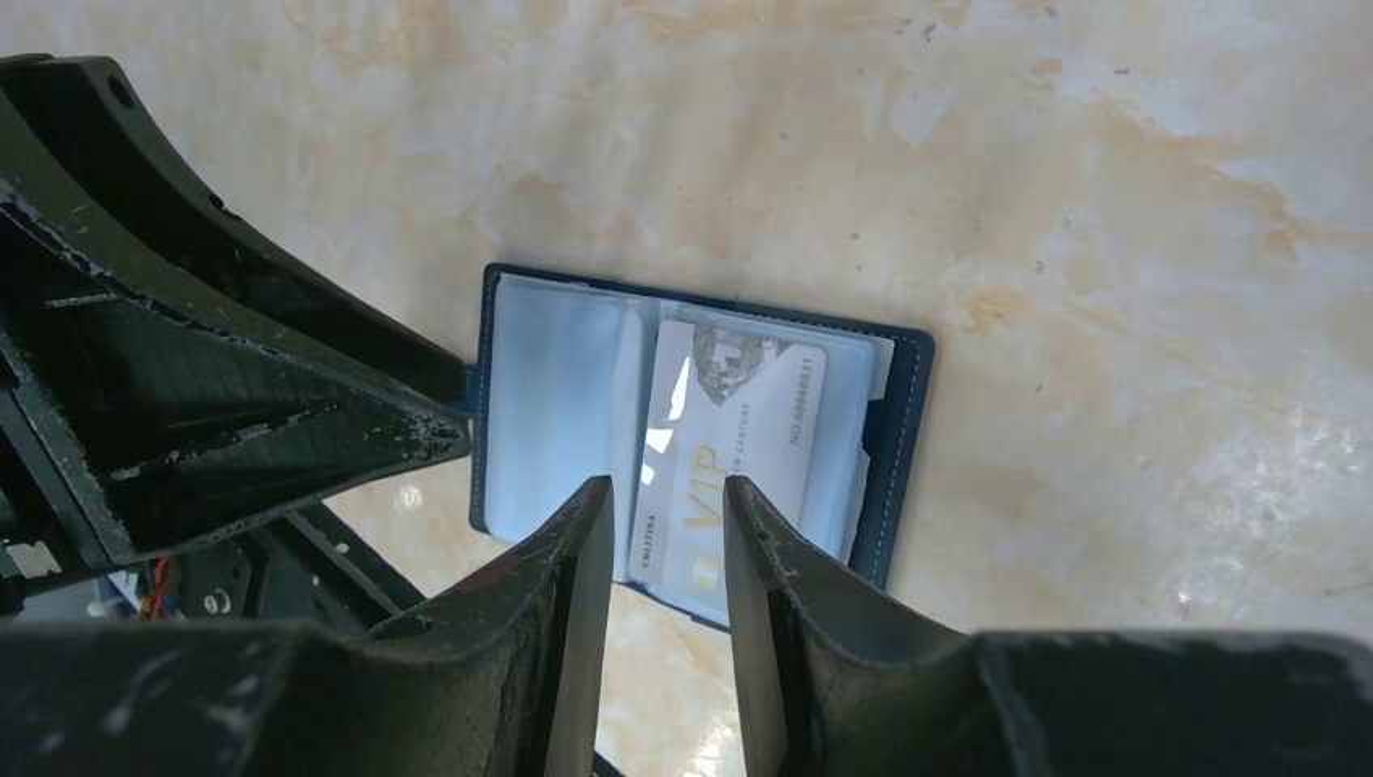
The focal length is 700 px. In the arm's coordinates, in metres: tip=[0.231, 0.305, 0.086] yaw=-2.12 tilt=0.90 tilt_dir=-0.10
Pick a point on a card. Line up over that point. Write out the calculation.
Card: pixel (735, 379)
Spot straight below the gripper: (776, 447)
Offset right in the image ≈ -0.013 m
Offset up in the image ≈ 0.019 m
Image right, in the arm's axes = (cos(yaw), sin(yaw)) = (cos(-2.12), sin(-2.12)) = (-0.522, -0.853)
Image up, in the arm's axes = (-sin(yaw), cos(yaw)) = (0.853, -0.522)
Move = offset right * image right + offset up * image up = -0.013 * (-0.522, -0.853) + 0.019 * (0.853, -0.522) = (0.023, 0.001) m
Target = tip + move = (0.231, 0.305) + (0.023, 0.001) = (0.254, 0.306) m
Length of the move = sqrt(0.023^2 + 0.001^2) = 0.023 m
Lined up before the move (within 0.02 m)? 0.023 >= 0.02, so no
